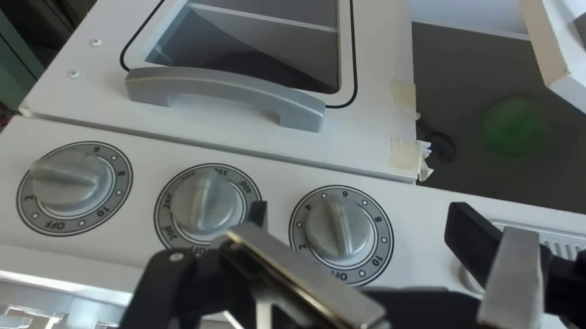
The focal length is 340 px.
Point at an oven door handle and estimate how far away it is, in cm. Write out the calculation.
Location: (224, 91)
Endpoints: (126, 77), (324, 111)
Apparent size = √((324 - 126)² + (111 - 77)²) = 201 px
Actual size ≈ 12.2 cm
Depth = focal length · actual size / apparent size = 340 · 12.2 / 201 = 20.6 cm
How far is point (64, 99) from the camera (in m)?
0.214
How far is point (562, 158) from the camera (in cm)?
40.1
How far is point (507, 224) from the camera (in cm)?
19.4
